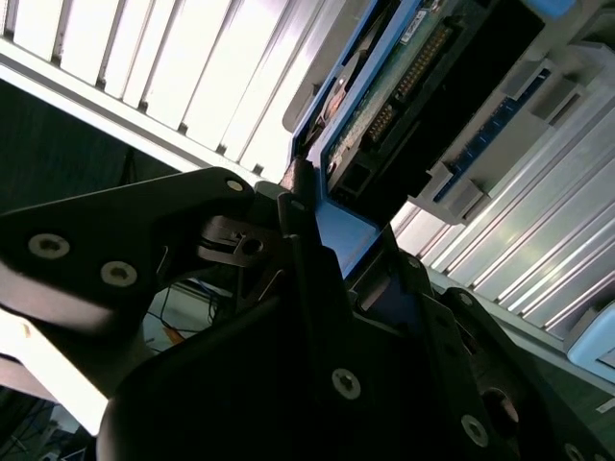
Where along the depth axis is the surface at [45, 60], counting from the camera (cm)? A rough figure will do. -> 33
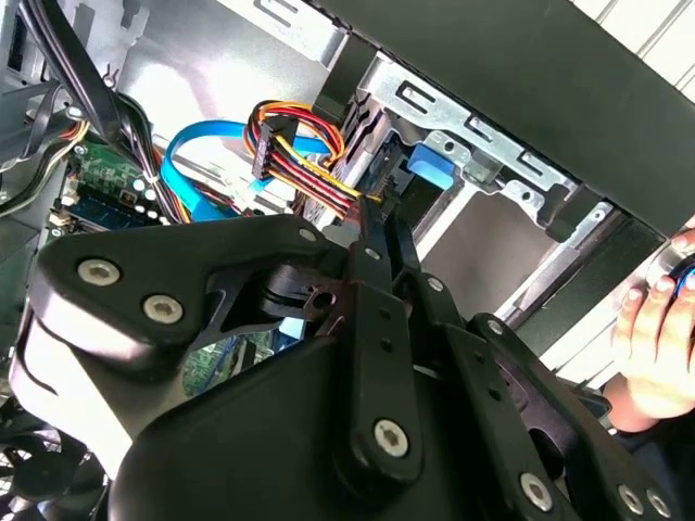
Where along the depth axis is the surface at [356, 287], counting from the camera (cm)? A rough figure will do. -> 10
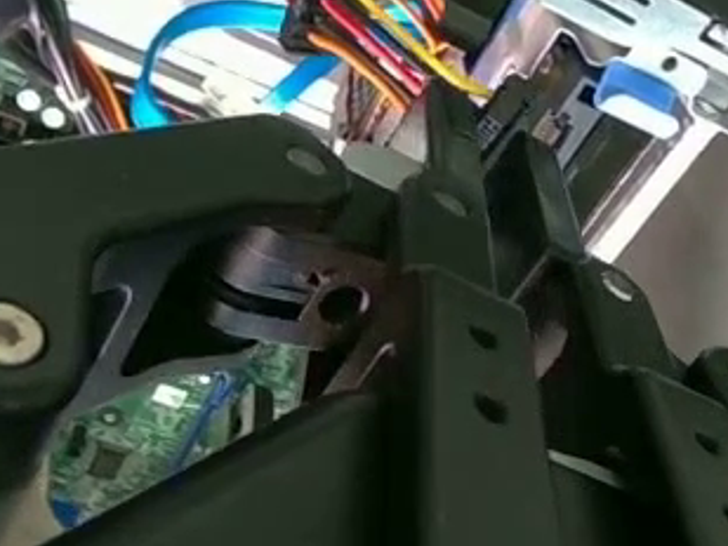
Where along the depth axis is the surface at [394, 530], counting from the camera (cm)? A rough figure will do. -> 8
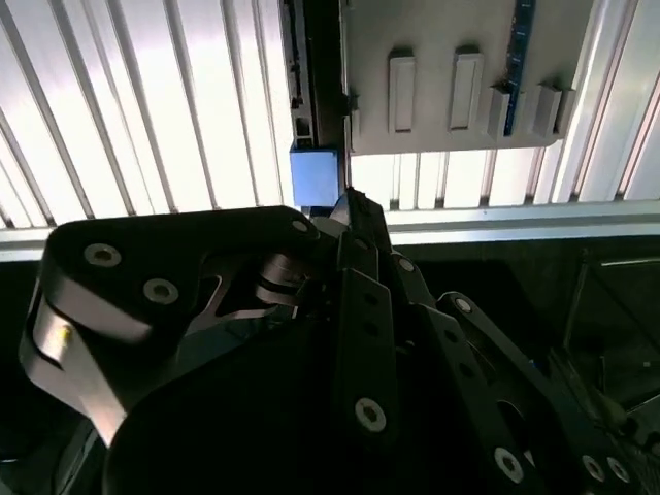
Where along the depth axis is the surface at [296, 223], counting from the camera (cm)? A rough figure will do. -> 12
